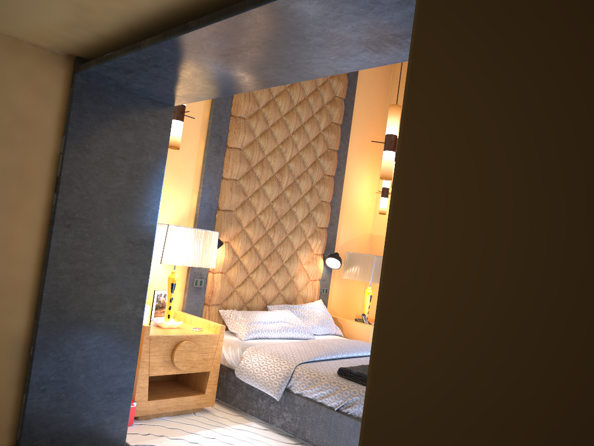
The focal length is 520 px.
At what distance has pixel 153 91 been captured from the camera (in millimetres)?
2854

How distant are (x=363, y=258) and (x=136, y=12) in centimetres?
407

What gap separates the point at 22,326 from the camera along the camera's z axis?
8.60ft

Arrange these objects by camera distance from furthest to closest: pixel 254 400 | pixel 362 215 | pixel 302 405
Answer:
pixel 362 215, pixel 254 400, pixel 302 405

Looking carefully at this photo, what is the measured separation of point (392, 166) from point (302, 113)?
1997 millimetres

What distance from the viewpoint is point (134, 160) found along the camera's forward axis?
9.68 feet

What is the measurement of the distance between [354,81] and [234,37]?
4.32 m

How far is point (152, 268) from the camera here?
4451 millimetres

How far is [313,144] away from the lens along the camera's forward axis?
562 centimetres

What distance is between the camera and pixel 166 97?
115 inches

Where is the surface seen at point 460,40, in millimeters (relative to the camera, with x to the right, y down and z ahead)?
(156, -174, 504)

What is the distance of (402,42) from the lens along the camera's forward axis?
1798 mm

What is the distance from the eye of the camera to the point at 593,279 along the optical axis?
0.39 meters

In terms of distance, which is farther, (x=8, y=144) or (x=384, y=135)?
(x=384, y=135)

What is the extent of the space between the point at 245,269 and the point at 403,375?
4.63m

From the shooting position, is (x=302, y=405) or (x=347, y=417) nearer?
(x=347, y=417)

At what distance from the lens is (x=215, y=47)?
2072 millimetres

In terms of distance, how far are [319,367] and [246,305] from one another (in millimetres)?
1455

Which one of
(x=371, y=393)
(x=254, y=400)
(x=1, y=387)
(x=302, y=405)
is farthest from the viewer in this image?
(x=254, y=400)

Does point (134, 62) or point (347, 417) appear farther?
point (347, 417)

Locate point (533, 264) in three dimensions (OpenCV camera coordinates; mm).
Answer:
(193, 34, 426)

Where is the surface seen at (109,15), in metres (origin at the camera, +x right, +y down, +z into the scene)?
(-0.76, -0.84, 2.14)

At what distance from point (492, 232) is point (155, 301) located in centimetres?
415
